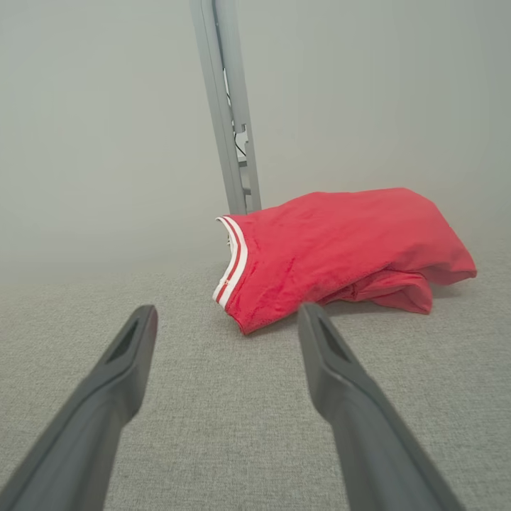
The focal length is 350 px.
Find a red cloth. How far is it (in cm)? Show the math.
Location: (353, 247)
Edges: (227, 269), (461, 242)
Size in the image = √((461 − 227)² + (269 − 242)²) = 236 px
Real size ≈ 20.2 cm
Distance from the camera = focal length × real size ÷ size in the image = 350 × 20.2 ÷ 236 = 30.0 cm
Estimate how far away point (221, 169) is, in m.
0.705
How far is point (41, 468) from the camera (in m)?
0.061
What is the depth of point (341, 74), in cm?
60.8
